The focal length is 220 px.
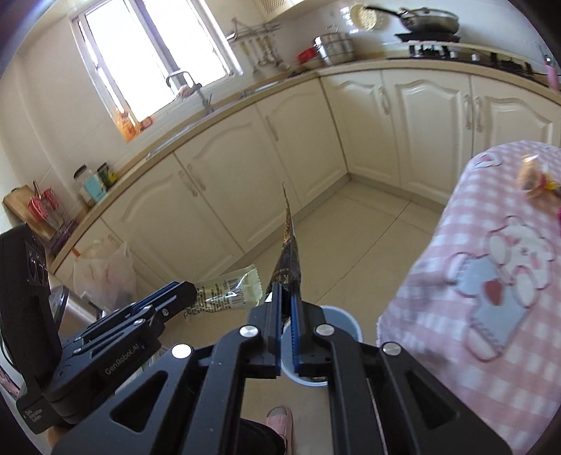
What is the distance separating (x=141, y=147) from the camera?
43.57 inches

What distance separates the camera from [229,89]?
1.248 m

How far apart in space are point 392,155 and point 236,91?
1131 mm

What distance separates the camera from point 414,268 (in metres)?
0.173

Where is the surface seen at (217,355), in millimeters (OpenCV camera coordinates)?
(-22, 41, 63)

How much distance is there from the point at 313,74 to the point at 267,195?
28.68 inches

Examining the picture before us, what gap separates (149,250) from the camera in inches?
34.30

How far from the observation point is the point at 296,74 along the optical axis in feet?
3.779

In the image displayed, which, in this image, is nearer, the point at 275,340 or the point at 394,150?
the point at 275,340

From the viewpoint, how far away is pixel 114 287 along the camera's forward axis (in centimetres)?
67.9

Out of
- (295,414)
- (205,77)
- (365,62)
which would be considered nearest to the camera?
(295,414)

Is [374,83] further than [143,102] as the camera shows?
No

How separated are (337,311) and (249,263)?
74.1 cm

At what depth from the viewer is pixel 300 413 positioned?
1.912ft

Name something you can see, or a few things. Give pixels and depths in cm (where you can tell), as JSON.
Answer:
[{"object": "pink slipper", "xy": [281, 420]}, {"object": "pink checked cloth", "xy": [473, 280]}, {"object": "cream wrapper", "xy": [228, 289], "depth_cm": 17.1}, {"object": "bin", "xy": [342, 317], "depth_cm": 58.6}, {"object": "plastic bag", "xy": [105, 277], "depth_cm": 64.4}]

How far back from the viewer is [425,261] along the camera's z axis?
0.158 metres

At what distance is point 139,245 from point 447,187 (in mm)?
1473

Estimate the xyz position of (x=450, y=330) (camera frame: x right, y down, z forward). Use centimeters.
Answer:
(11.2, 6.5, 10.2)
